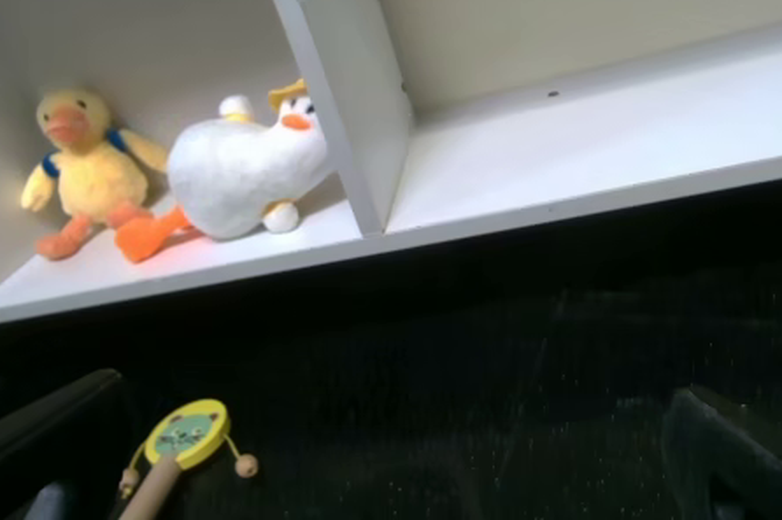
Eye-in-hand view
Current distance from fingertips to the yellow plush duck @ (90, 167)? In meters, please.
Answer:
0.429 m
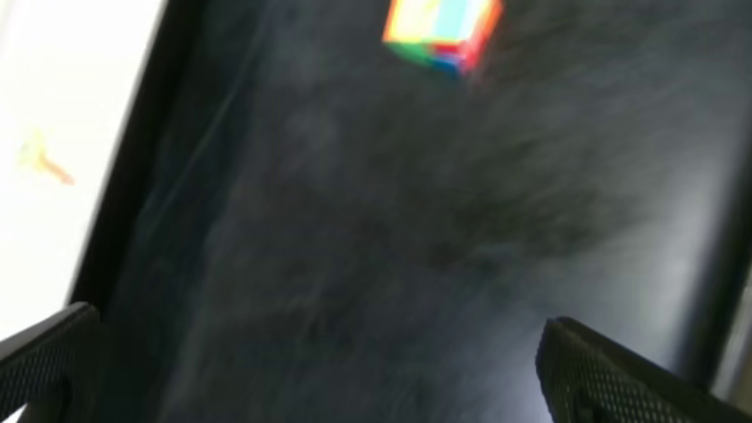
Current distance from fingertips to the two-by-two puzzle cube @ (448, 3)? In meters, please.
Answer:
0.240 m
